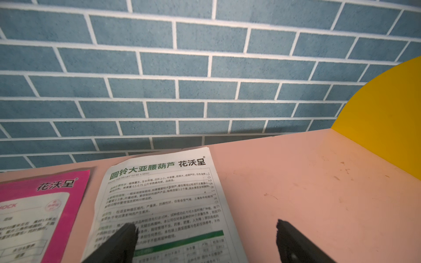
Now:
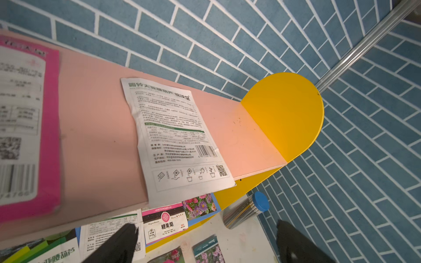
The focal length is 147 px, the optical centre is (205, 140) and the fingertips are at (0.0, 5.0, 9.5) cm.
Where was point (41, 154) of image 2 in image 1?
out of view
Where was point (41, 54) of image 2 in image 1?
[69, 185]
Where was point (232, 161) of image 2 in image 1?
out of view
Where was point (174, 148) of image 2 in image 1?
out of view
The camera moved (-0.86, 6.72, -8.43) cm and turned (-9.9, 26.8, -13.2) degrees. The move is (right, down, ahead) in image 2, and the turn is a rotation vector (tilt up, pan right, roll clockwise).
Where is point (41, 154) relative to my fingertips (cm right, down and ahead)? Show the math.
In image 1: out of view, so can't triangulate
Estimated depth: about 10.1 cm
Right of the camera: about -11.2 cm
Down from the camera: about 0.8 cm
Offset = (right, down, depth) - fingertips = (-11.2, 0.8, 10.1) - (0.0, 5.0, 9.5) = (-11.2, -4.2, 0.6) cm
Between the fingers? no
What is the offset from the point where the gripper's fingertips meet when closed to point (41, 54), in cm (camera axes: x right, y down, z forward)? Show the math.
In image 1: (69, 185)
Lens distortion: small
Corrected for the turn = (69, 185) rotated by (9.9, -26.8, 13.2) degrees = (-192, 113)
Disparity in x = -192 - 41 = -233 px
Pixels from centre = -192 - 205 = -397 px
Depth = (focal length * move right - pixels from centre * move ahead) / disparity = (147 * (-0.86) - (-397) * (-8.43)) / (-233) = (-126.42 - 3346.71) / (-233) = -3473.13 / (-233) = 14.9 cm
Right of the camera: about -16.5 cm
Down from the camera: about -8.2 cm
Offset = (right, down, depth) - fingertips = (-16.5, -8.2, 14.9) - (0.0, 5.0, 9.5) = (-16.5, -13.2, 5.4) cm
Between the fingers? no
